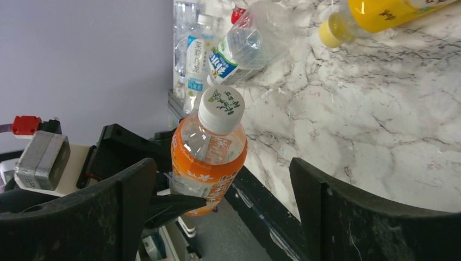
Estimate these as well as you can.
Is 21 cm more than the distance from the fingertips to the yellow bottle at (363,17)?
a: No b: Yes
b
Exercise: find the lateral displacement from the fingertips to the orange-labelled bottle at (209,142).
1 cm left
depth of the orange-labelled bottle at (209,142)
a: 11 cm b: 17 cm c: 26 cm
b
